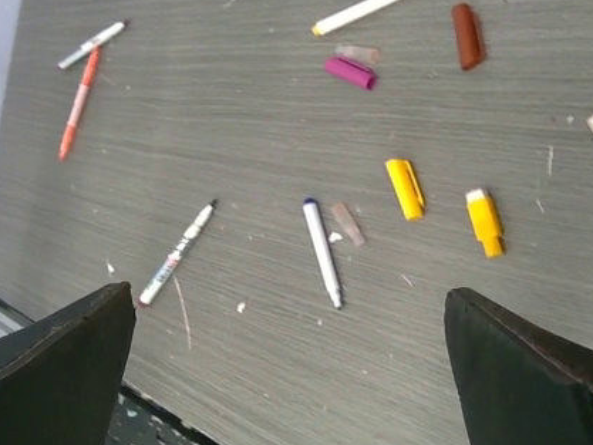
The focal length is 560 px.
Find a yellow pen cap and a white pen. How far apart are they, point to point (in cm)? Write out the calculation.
Yellow pen cap: pixel (398, 168), depth ≈ 36.8 cm
White pen: pixel (310, 208), depth ≈ 41.3 cm
Difference in the image plane ≈ 6.2 cm
Depth difference = 41.3 − 36.8 = 4.5 cm
Straight-line distance = √(difference in the image plane² + depth difference²) = √(6.2² + 4.5²) = 7.7 cm
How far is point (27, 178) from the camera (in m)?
0.703
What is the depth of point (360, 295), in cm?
38.9
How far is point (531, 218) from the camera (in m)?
0.323
